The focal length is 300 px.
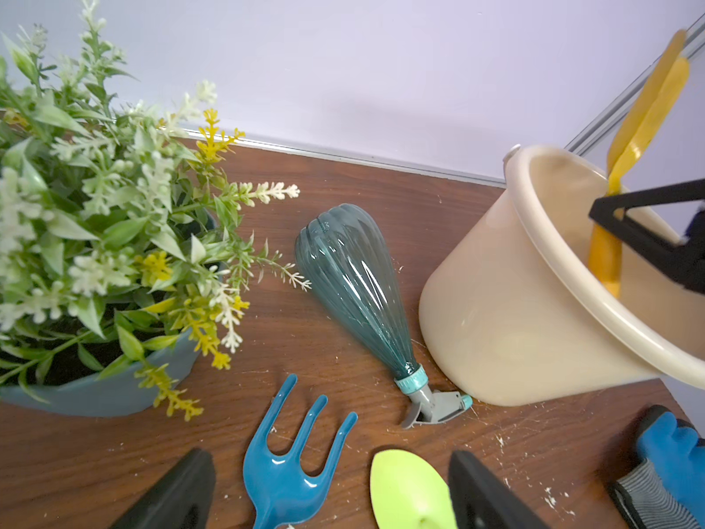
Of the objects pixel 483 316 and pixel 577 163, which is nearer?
pixel 483 316

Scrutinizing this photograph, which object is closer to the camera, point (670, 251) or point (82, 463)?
point (82, 463)

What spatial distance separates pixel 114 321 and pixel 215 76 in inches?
14.30

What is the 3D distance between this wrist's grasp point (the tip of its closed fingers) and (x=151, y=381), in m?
0.08

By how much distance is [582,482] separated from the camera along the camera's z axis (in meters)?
0.34

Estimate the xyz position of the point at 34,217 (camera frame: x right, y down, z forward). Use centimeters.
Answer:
(-9.3, -1.3, 8.0)

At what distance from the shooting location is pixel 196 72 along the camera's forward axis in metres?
0.36

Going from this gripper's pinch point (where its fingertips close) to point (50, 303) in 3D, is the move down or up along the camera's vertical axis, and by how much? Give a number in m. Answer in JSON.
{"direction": "up", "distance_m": 0.045}

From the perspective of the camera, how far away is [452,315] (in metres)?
0.29

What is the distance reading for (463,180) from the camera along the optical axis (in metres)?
0.61

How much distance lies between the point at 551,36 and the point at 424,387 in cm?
51.7

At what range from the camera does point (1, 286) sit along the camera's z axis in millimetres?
85

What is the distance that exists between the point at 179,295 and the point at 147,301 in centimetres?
1.8

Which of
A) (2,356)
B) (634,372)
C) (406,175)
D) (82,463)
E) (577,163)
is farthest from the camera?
(406,175)

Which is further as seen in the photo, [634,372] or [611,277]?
[611,277]

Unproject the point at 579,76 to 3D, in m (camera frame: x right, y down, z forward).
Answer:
(0.382, -0.297, 0.563)

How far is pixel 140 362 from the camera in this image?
115mm

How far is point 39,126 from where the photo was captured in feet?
0.30

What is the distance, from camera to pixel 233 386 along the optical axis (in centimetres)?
24.1

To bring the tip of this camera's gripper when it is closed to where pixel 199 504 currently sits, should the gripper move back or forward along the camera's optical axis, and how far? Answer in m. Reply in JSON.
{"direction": "back", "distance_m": 0.017}

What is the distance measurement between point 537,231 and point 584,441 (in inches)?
12.74

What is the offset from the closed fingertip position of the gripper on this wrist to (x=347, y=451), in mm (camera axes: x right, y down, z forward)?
(3, 98, 161)

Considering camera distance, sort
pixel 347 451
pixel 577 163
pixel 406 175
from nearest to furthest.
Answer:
pixel 347 451, pixel 577 163, pixel 406 175

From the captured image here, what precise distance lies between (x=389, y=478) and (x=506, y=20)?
549mm

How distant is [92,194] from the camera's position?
0.300 feet

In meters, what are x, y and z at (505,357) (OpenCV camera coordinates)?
(0.130, 0.076, 0.263)

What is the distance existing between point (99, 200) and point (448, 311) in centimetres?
28.0
